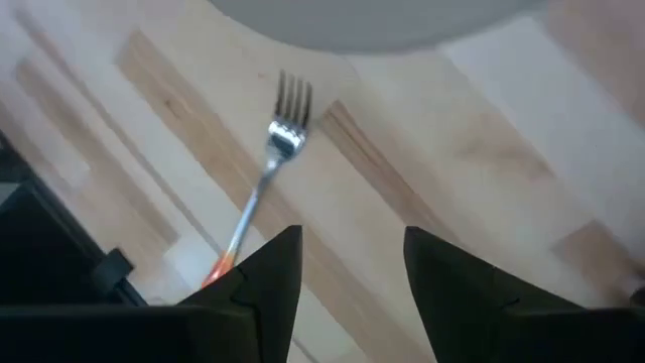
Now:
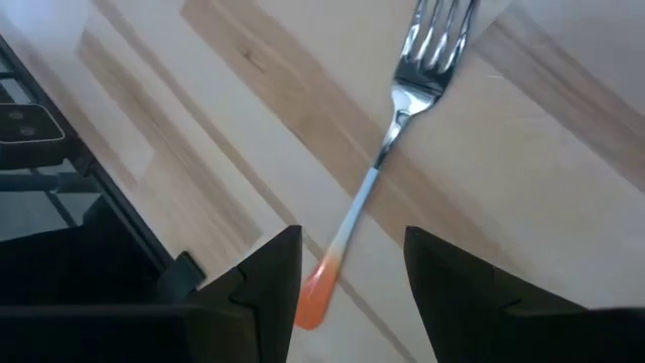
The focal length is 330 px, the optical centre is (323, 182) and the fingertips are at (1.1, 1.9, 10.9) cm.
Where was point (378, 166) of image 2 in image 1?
[258, 194]
